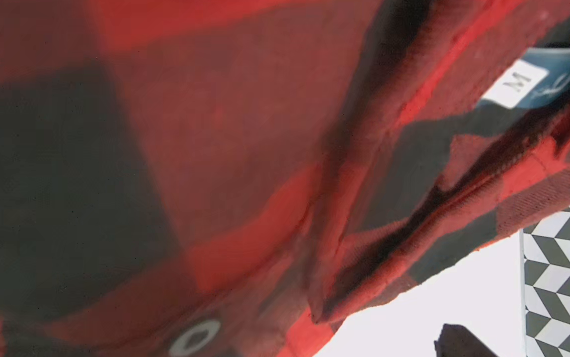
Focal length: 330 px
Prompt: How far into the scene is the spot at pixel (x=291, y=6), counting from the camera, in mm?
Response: 49 millimetres.

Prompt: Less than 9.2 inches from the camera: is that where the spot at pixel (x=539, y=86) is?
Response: Yes.

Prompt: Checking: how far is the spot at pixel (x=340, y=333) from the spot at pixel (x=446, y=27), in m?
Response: 0.191 metres.

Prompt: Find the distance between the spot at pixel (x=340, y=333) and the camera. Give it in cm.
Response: 21.6 centimetres.

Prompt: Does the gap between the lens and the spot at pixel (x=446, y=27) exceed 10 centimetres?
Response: No.

